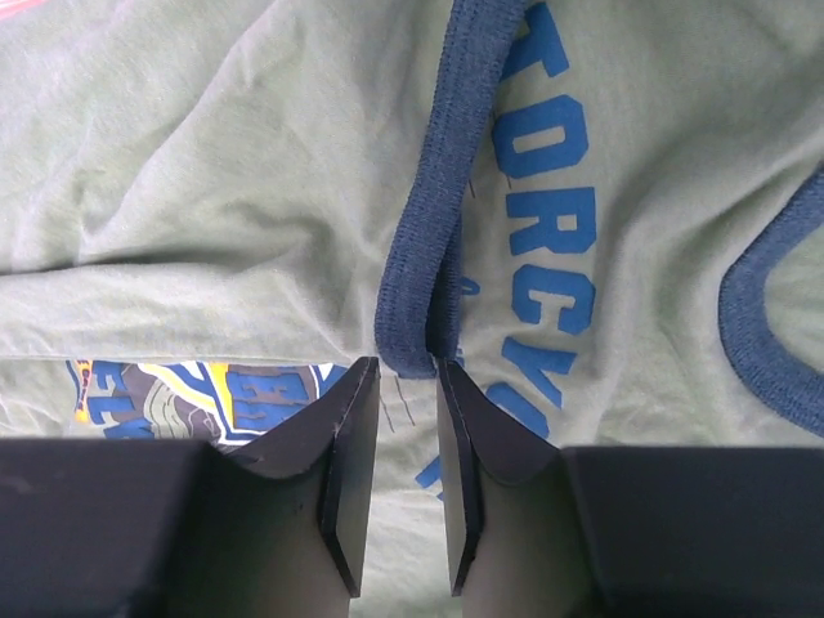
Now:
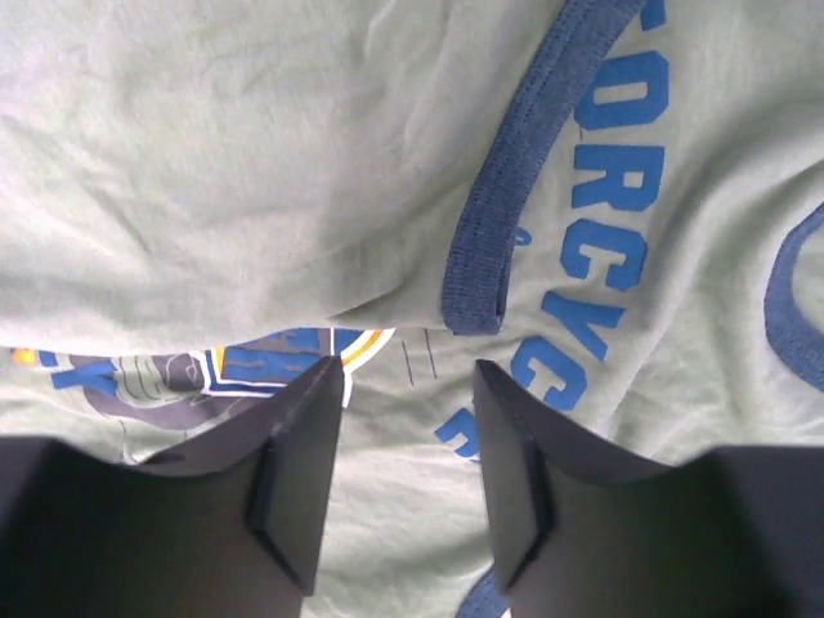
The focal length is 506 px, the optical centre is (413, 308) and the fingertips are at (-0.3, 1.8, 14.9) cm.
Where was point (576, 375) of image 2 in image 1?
[539, 422]
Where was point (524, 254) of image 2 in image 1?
[476, 303]
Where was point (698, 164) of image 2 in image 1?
[629, 200]
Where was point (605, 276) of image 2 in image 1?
[557, 320]
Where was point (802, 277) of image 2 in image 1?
[779, 310]
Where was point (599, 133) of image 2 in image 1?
[526, 180]
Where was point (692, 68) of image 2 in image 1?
[607, 106]
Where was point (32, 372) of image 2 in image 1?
[89, 428]
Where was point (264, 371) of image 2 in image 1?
[267, 421]
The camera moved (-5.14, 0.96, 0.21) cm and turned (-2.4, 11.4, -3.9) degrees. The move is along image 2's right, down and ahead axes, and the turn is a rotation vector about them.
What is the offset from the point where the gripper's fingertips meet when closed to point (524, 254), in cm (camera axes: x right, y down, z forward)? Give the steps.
Same point in image 1: (476, 303)
Lens distortion: small
Corrected for the turn = (476, 303) rotated by (2.4, -11.4, 3.9) degrees = (376, 283)
Disparity in x = 376 − 524 = -148 px
Pixels from centre = 376 − 413 = -37 px
Depth = (focal length × move right − pixels from centre × move ahead) ÷ disparity = (506 × (-5.14) − (-37) × 0.21) ÷ (-148) = (-2600.84 − (-7.77)) ÷ (-148) = -2593.07 ÷ (-148) = 17.5 cm
Right of the camera = (x − centre x) × depth ÷ focal length = (524 − 413) × 17.5 ÷ 506 = 3.8 cm
Down from the camera = (y − centre y) × depth ÷ focal length = (254 − 308) × 17.5 ÷ 506 = -1.9 cm
Offset = (right, down, depth) − fingertips = (3.8, -1.9, 17.5) − (-0.3, 1.8, 14.9) = (4.1, -3.7, 2.6) cm
Between the fingers? no
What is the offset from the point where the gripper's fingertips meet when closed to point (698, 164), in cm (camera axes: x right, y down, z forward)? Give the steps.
Same point in image 1: (629, 200)
Lens distortion: small
Corrected for the turn = (629, 200) rotated by (2.4, -11.4, 3.9) degrees = (526, 196)
Disparity in x = 526 − 698 = -172 px
Pixels from centre = 526 − 413 = 113 px
Depth = (focal length × move right − pixels from centre × move ahead) ÷ disparity = (506 × (-5.14) − 113 × 0.21) ÷ (-172) = (-2600.84 − 23.73) ÷ (-172) = -2624.57 ÷ (-172) = 15.3 cm
Right of the camera ≈ 8.8 cm
Down from the camera ≈ -4.4 cm
Offset = (right, down, depth) − fingertips = (8.8, -4.4, 15.3) − (-0.3, 1.8, 14.9) = (9.1, -6.2, 0.4) cm
Between the fingers? no
